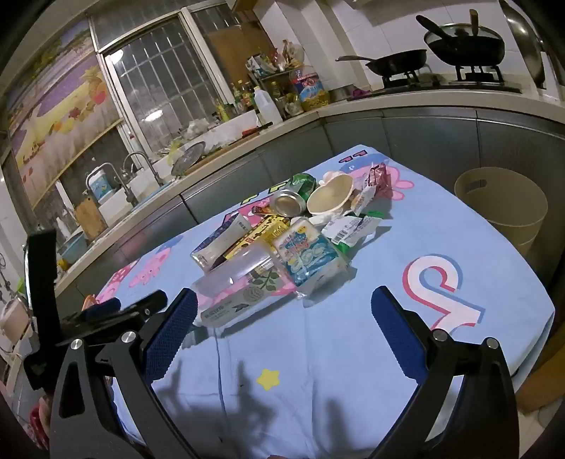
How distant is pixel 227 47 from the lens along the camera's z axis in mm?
1145

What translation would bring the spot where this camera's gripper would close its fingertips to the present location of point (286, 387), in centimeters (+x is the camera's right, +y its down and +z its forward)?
(0.1, 12.1, 5.0)

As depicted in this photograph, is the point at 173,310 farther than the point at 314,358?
No

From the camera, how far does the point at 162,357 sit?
0.233ft

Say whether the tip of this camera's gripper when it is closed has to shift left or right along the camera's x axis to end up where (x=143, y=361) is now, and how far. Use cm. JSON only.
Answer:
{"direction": "left", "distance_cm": 5.5}

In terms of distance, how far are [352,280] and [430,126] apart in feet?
1.951

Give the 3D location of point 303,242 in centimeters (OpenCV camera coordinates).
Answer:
(2.6, 1.4, 28.3)

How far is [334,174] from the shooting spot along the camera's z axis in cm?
37.2

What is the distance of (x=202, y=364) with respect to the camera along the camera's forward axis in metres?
0.234

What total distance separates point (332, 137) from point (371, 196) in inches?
32.70

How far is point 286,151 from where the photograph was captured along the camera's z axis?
96.4 cm

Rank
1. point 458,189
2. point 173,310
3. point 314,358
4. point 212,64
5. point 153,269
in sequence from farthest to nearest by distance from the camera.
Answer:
point 212,64, point 153,269, point 458,189, point 314,358, point 173,310

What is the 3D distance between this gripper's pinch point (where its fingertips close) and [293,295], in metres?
0.151

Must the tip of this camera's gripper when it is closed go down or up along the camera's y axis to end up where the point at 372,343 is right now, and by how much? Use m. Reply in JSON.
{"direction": "down", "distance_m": 0.073}

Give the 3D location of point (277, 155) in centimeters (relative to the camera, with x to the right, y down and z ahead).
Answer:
(-3.2, -34.6, 95.0)

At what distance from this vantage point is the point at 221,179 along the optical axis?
879mm

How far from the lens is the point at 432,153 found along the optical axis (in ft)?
1.847

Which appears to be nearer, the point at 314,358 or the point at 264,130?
the point at 314,358

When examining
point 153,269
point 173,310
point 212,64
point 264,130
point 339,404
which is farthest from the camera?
point 212,64

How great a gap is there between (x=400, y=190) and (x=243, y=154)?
709 millimetres

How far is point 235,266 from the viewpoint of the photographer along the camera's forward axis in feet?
0.905

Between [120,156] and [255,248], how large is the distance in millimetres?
1436

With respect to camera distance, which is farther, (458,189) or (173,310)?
(458,189)

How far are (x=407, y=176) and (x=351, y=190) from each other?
0.455 feet

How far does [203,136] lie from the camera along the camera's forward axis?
4.027 ft

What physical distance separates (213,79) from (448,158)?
149.7cm

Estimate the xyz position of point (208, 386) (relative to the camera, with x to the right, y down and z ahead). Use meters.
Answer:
(-0.093, 0.190, 0.206)
